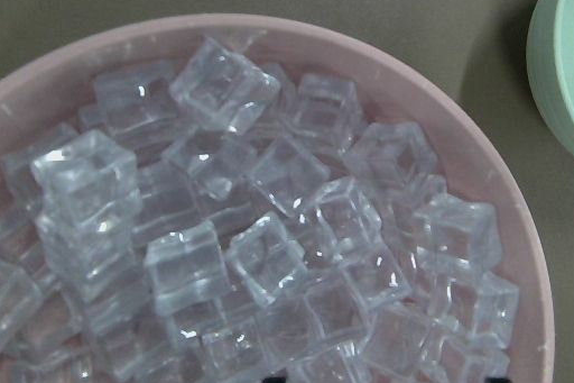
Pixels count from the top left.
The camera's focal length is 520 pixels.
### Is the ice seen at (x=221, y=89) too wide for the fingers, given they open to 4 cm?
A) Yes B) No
B

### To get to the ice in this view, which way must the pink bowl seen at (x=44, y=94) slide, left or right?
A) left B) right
B

